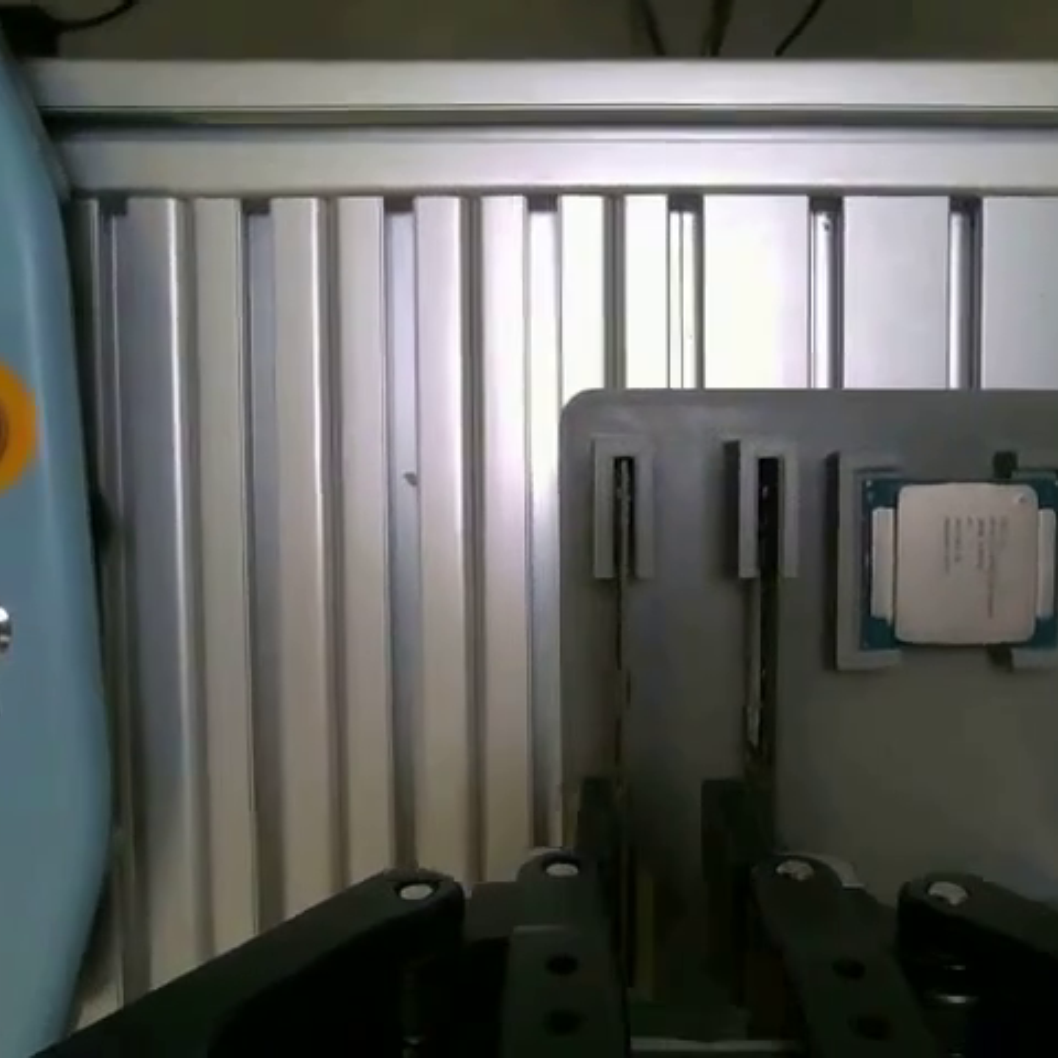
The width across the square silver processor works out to 0.048 metres.
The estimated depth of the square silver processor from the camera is 0.226 metres.
